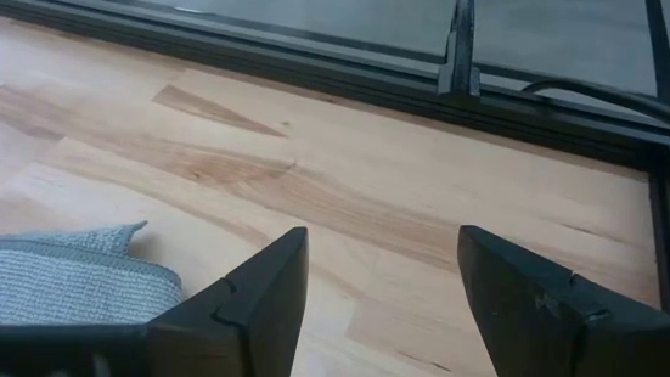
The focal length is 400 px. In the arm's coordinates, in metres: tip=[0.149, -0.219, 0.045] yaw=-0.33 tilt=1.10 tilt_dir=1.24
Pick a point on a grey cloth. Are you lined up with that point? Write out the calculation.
Grey cloth: at (48, 280)
Spot straight below the gripper: (373, 329)
Offset right in the picture ≈ -0.132 m
Offset up in the picture ≈ 0.015 m
Picture right, in the arm's axes = (cos(yaw), sin(yaw)) = (cos(-0.33), sin(-0.33)) = (0.946, -0.324)
Picture up, in the arm's axes = (-sin(yaw), cos(yaw)) = (0.324, 0.946)
Move = offset right × picture right + offset up × picture up = -0.132 × (0.946, -0.324) + 0.015 × (0.324, 0.946) = (-0.120, 0.057) m
New position = tip + move = (0.149, -0.219) + (-0.120, 0.057) = (0.029, -0.162) m
Distance to move = √((-0.120)² + 0.057²) = 0.133 m
Lined up (within 0.02 m)? 0.133 ≥ 0.02, so no
